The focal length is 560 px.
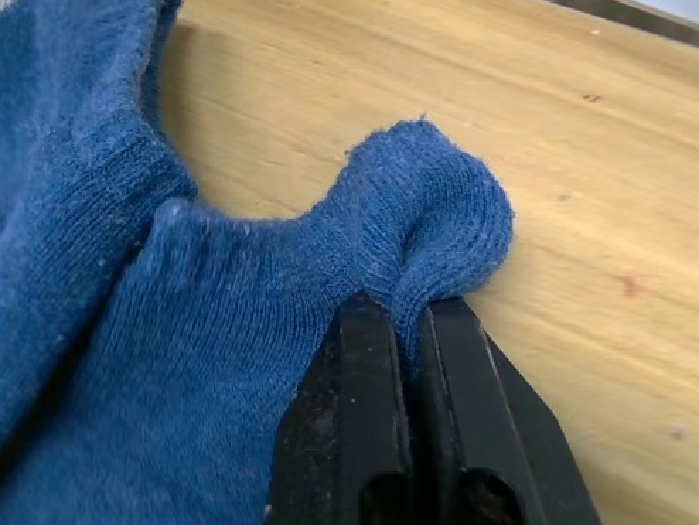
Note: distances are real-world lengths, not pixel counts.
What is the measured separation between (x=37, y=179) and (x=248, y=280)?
39 mm

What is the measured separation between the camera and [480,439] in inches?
2.51

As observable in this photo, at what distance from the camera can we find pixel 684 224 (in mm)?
114

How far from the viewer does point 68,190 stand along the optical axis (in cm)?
8.6

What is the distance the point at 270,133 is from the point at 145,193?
0.048m

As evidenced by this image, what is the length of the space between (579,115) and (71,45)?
11.6 cm

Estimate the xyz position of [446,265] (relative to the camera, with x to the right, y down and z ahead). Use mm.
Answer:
(16, 0, 90)

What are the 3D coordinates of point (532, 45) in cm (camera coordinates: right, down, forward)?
(4.8, -5.7, 14.1)

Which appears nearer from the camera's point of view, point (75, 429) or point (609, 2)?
point (75, 429)

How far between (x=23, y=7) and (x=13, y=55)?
14 millimetres

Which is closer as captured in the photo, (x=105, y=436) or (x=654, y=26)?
(x=105, y=436)

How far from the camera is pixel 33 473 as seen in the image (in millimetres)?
87

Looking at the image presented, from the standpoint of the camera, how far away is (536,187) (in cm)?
12.1

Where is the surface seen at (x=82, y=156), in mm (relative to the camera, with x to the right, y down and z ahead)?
(-44, -18, 89)

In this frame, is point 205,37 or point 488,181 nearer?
point 488,181

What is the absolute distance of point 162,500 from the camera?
8.6 cm

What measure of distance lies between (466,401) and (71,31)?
112 millimetres

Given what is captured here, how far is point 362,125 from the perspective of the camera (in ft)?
0.435

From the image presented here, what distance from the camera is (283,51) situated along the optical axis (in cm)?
14.5

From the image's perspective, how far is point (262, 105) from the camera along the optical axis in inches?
5.38

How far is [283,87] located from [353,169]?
4.7 cm
